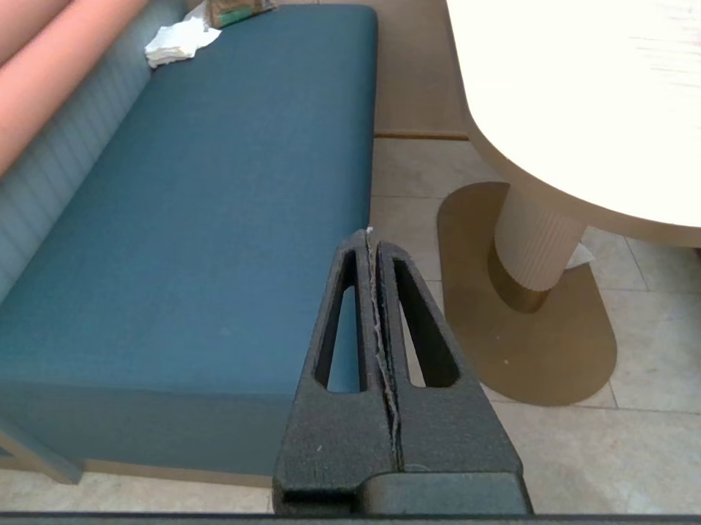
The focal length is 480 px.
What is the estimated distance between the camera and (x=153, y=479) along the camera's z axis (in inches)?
36.52

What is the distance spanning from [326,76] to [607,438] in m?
0.993

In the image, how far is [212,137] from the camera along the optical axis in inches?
35.44

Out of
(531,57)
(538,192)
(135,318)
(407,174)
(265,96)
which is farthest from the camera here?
(407,174)

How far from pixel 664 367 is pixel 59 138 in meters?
1.367

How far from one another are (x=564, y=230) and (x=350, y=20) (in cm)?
74.5

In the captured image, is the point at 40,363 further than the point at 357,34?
No

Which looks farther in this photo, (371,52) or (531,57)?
(371,52)

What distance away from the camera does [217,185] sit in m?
0.804

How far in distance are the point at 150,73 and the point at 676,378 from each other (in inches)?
55.94

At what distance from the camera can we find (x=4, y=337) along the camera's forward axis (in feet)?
1.974

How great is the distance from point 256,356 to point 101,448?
403 millimetres

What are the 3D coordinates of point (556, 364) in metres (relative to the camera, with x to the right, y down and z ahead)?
(0.477, 0.238, 1.129)

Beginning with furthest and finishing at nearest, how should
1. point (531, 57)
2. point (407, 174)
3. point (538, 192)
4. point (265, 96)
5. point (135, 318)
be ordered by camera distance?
point (407, 174)
point (265, 96)
point (135, 318)
point (531, 57)
point (538, 192)

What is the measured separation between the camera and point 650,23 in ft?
1.843

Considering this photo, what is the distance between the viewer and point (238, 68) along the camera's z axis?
1.083 meters

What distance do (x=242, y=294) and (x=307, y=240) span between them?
0.133 metres

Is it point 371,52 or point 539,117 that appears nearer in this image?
point 539,117

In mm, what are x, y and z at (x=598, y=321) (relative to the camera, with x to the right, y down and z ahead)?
(613, 148, 1214)

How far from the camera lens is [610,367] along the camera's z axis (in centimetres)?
113.5

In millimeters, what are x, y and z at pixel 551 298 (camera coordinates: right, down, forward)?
(515, 93, 1252)

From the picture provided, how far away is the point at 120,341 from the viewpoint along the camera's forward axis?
0.597 metres

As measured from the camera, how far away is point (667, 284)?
1.324 m
